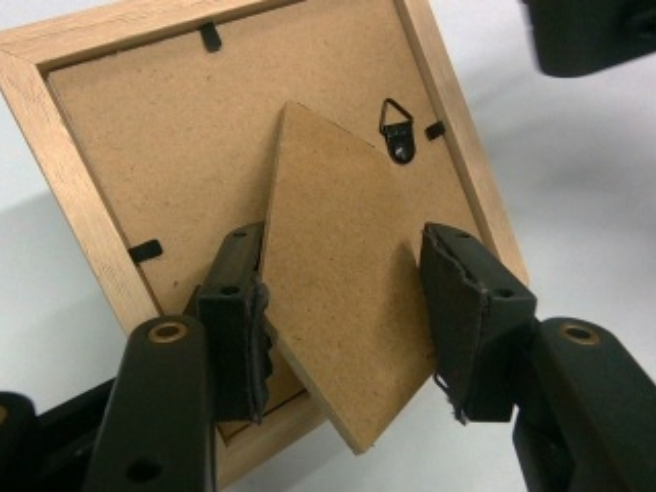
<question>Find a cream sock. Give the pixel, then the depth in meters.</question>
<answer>Cream sock not found</answer>
<question>From the camera's viewpoint, is the backing at pixel <169, 124> closer in than the surface at <591, 154>? (yes/no)</question>
<answer>Yes</answer>
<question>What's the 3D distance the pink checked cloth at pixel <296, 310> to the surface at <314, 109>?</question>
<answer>Pink checked cloth not visible</answer>
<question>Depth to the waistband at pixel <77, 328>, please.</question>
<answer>No waistband in this image</answer>
<question>Distance between the surface at <408, 173> and the surface at <7, 130> please</question>
<answer>0.183 meters</answer>
